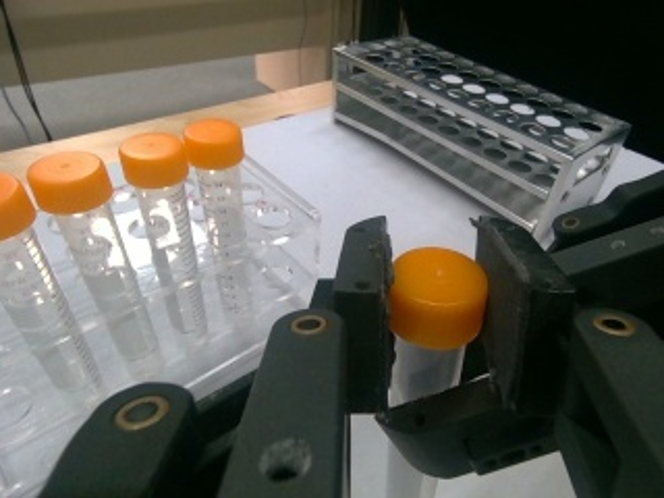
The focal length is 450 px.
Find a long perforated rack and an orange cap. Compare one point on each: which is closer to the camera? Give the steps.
Long perforated rack: pixel (521, 169), depth ≈ 34.0 cm
Orange cap: pixel (438, 285), depth ≈ 9.6 cm
Depths: 9.6 < 34.0
Answer: orange cap
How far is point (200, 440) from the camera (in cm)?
6.2
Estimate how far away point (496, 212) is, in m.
0.366
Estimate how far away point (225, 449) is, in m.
0.062
